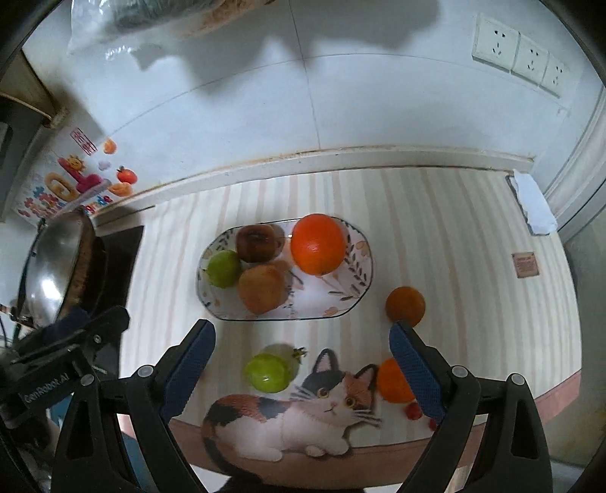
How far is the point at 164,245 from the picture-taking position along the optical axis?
437mm

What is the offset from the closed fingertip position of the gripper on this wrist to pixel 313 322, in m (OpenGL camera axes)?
(0.015, -0.055, -0.196)

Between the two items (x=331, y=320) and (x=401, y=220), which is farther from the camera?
(x=401, y=220)

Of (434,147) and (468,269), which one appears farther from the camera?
(434,147)

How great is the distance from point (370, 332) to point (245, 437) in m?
0.245

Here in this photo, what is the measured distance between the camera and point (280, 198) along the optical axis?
1.398 feet

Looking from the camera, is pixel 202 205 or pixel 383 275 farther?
pixel 202 205

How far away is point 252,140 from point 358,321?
1.140 ft

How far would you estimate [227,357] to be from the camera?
0.324 metres

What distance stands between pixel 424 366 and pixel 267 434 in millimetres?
303

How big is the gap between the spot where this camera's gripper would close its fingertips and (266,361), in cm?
17.5

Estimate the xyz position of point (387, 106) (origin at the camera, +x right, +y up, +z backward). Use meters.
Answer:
(0.138, 0.244, -0.301)

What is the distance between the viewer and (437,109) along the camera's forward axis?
11.35 inches

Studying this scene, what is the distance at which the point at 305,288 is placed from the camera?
34.0 cm

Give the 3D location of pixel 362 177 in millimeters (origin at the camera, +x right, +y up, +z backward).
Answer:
(115, 152, -413)

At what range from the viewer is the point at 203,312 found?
14.22 inches

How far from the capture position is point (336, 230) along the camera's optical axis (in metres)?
0.299

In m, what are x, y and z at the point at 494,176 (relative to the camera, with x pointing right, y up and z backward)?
(0.428, 0.181, -0.364)

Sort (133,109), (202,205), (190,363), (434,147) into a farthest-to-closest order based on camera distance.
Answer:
(202,205) → (434,147) → (133,109) → (190,363)

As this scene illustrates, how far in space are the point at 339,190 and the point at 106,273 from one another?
52.3 cm

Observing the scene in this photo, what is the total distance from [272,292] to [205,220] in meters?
0.245

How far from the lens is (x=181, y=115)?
11.95 inches

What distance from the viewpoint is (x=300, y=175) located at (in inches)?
17.36

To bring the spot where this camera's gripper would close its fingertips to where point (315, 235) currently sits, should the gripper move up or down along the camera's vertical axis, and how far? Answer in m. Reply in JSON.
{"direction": "up", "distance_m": 0.064}

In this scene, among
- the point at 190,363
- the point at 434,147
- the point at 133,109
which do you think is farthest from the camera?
the point at 434,147

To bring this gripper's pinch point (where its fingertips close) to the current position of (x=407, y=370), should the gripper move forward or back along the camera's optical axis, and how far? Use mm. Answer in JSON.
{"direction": "back", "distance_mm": 43}

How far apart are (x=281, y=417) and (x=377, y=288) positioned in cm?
23.4
